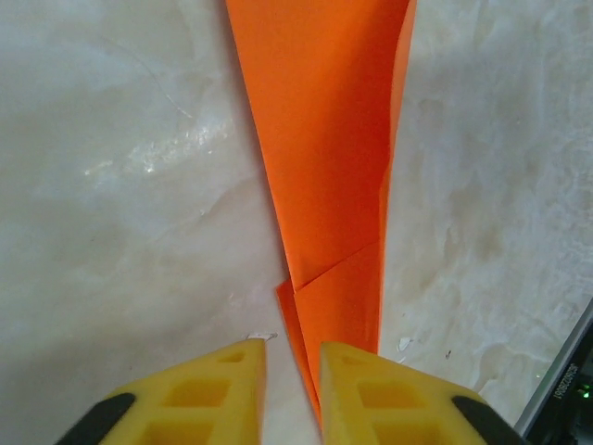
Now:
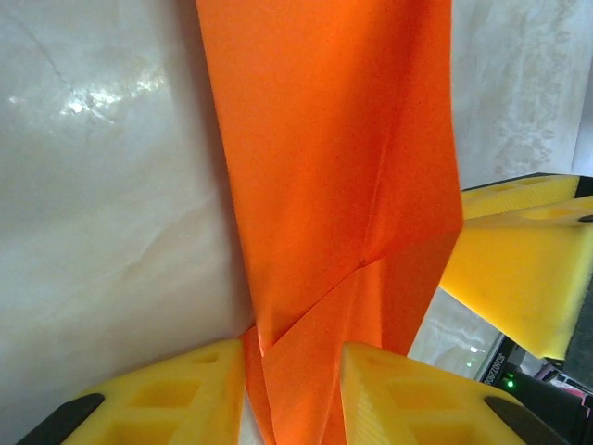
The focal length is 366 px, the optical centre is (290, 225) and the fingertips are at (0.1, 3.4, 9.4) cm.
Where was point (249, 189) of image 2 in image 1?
[276, 160]
